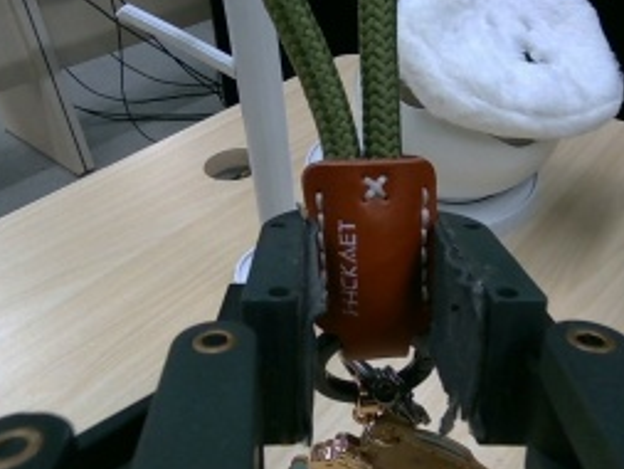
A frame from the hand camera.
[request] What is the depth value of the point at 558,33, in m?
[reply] 0.308
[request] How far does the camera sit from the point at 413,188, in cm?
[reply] 9.7
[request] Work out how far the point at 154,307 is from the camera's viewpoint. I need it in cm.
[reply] 31.4
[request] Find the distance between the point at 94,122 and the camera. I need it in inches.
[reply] 76.7
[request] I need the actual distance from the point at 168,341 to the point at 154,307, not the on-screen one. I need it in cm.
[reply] 3.0
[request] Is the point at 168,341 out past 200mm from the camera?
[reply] Yes
